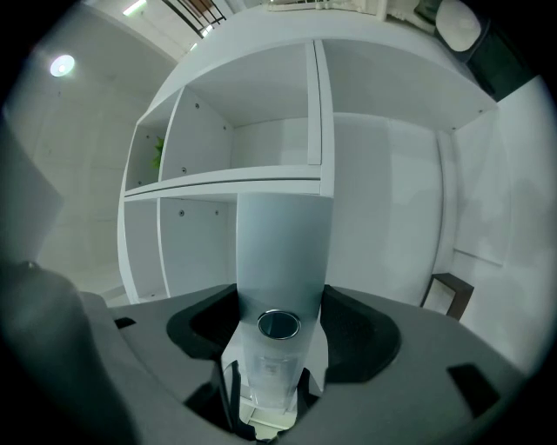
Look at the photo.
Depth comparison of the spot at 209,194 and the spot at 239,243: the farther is the spot at 209,194.
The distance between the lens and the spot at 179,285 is 10.4 in.
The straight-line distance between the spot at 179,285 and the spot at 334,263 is 16.9 in.
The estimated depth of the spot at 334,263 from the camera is 14.6 in.
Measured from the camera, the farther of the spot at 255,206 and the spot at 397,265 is the spot at 397,265.
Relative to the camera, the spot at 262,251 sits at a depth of 2.9 in.
